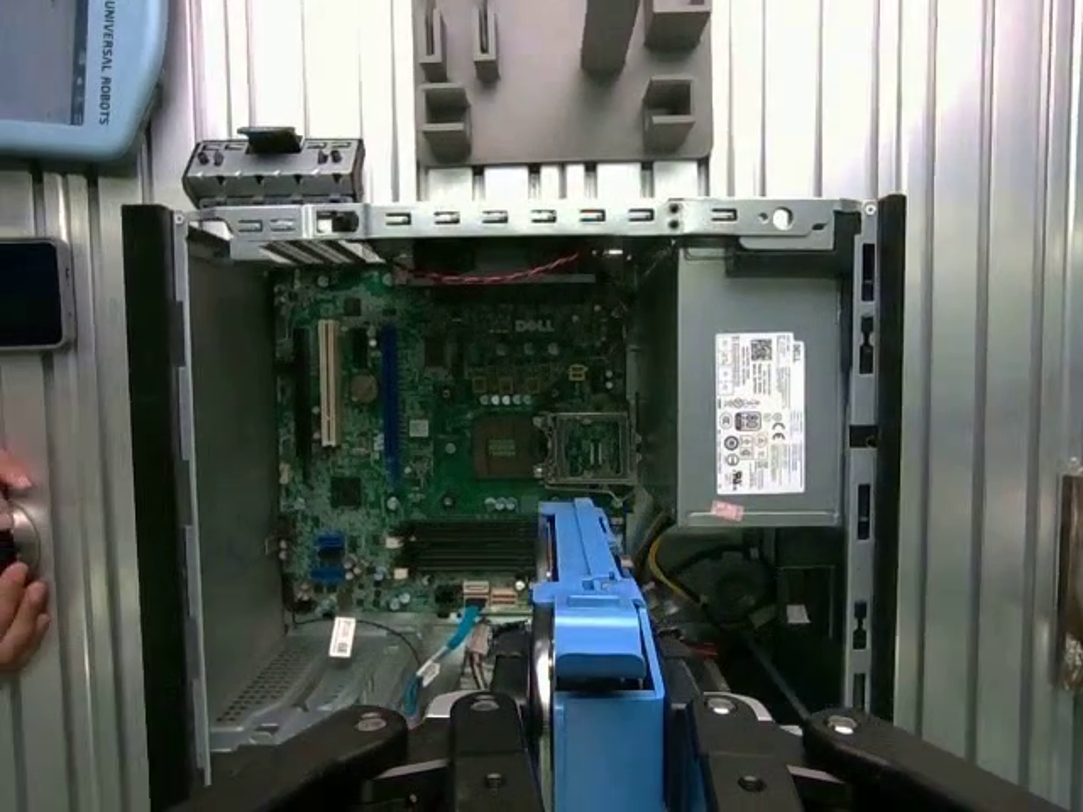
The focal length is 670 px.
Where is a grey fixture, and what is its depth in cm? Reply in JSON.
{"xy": [560, 85], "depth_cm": 46.1}
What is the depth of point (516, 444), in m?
0.46
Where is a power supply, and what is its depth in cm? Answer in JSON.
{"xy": [764, 408], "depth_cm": 32.0}
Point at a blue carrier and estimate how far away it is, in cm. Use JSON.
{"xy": [593, 660], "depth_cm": 12.3}
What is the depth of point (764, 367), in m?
0.32
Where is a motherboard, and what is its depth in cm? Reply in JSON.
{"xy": [442, 438], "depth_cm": 46.5}
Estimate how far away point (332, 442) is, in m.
0.45
